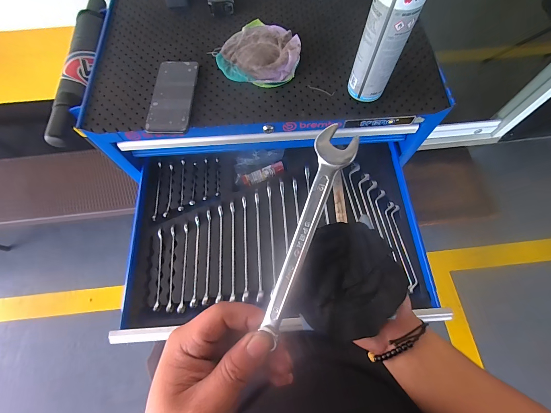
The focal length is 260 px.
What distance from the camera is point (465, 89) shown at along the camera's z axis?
1782mm

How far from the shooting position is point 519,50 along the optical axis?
1.436 m

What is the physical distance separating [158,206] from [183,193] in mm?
60

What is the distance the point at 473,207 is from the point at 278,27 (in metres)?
1.351

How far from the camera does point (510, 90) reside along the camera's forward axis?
5.133 ft

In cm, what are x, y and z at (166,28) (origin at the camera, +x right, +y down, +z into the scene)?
(-23.3, -38.0, 56.2)

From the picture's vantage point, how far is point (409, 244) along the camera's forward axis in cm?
54.2

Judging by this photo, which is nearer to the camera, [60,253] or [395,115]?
[395,115]

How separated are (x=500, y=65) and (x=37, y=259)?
279.3 cm

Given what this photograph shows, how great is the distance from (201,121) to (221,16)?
27.3cm

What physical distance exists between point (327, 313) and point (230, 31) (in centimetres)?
57.2

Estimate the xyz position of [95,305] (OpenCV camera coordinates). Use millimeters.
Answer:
(-866, 478, 1266)

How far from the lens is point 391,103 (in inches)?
18.98

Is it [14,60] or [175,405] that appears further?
[14,60]

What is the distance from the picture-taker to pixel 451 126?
1.509 metres

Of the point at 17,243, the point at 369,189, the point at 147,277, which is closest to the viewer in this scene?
the point at 147,277

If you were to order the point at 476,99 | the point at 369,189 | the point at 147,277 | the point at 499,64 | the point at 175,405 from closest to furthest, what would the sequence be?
the point at 175,405, the point at 147,277, the point at 369,189, the point at 499,64, the point at 476,99

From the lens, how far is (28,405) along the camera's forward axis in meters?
1.144

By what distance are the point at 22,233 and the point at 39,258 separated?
151mm

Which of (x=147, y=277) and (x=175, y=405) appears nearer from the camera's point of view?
(x=175, y=405)

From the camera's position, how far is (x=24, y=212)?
47.19 inches

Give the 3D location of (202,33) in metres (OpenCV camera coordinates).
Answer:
(-0.154, -0.364, 0.552)

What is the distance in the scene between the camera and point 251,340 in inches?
7.02
